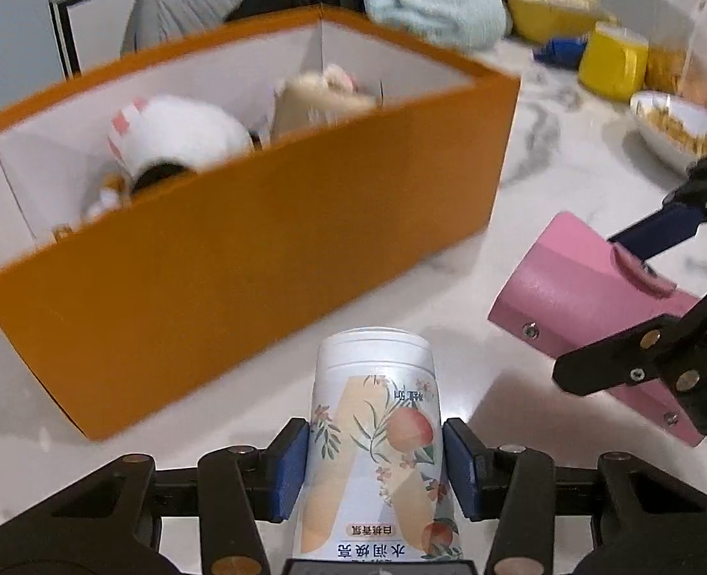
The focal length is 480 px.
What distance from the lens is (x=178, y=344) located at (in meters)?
0.21

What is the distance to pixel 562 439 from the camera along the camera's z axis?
21.9 cm

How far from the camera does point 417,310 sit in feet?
0.92

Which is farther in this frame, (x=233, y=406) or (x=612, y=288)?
(x=233, y=406)

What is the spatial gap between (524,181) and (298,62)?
0.22m

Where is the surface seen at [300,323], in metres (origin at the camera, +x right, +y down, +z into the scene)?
(-0.029, 0.020, 0.262)

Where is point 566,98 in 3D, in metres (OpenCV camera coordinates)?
(0.262, -0.240, 0.529)

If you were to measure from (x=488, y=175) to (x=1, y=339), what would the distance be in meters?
0.34

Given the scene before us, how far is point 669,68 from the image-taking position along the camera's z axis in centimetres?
47.4

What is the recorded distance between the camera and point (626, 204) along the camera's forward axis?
0.37m

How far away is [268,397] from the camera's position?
239 mm

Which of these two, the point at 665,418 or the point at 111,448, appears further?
the point at 111,448

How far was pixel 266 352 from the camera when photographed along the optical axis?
25.9 centimetres

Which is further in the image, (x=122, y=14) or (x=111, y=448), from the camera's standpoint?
(x=122, y=14)

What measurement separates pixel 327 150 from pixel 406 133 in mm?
45

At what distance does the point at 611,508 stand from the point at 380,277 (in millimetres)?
220

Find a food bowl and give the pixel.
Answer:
(669, 130)

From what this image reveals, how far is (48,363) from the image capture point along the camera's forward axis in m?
0.17
